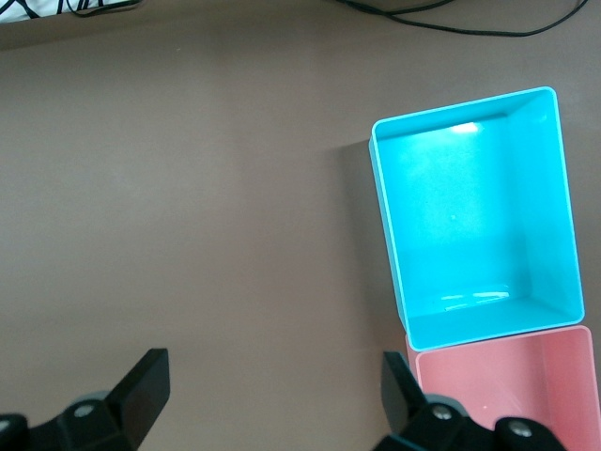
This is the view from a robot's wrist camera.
How far away does the blue bin at (554, 188) sit from the point where this was shot? Answer: 0.489 m
how far between pixel (499, 363) and pixel (374, 290) Answer: 0.240 m
distance from camera to pixel (275, 186)? Answer: 0.584 m
How far into the scene is pixel (169, 204), counting from the camera? Answer: 0.592 m
How far would I have to move to get from the blue bin at (554, 188) to pixel (169, 204) in a straight line? Answer: 0.569 m
Where along the depth axis is pixel (141, 26), counting from the camera? Answer: 0.570 m
Straight-line distance, pixel (454, 131) to pixel (522, 190)? Answer: 0.140 m
